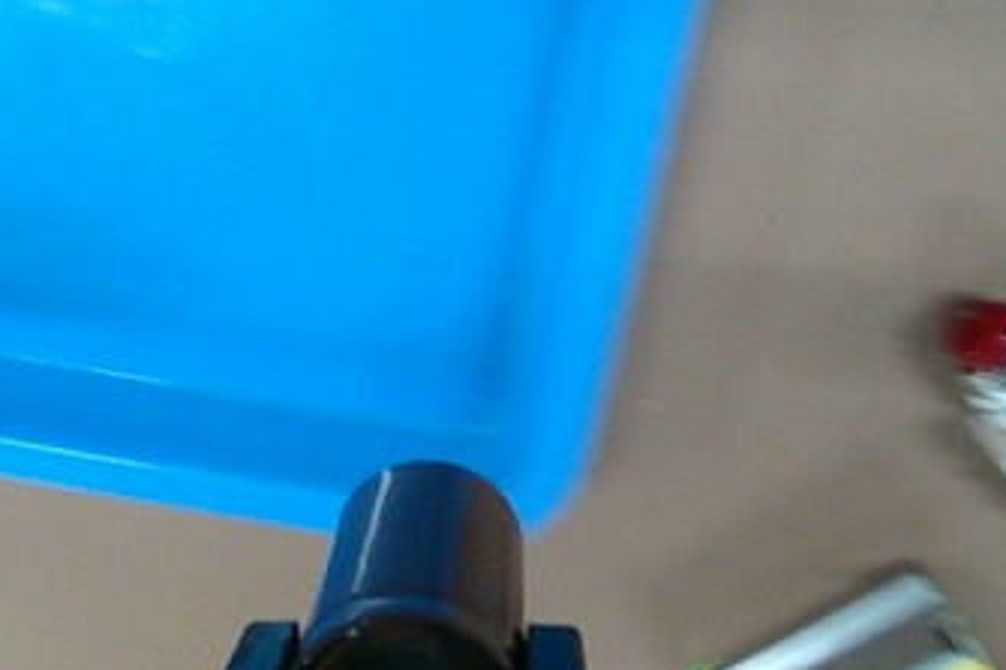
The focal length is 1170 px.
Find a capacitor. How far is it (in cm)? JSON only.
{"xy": [406, 635], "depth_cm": 13.6}
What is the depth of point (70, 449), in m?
0.334
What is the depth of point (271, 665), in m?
0.146
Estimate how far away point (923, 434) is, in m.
0.363
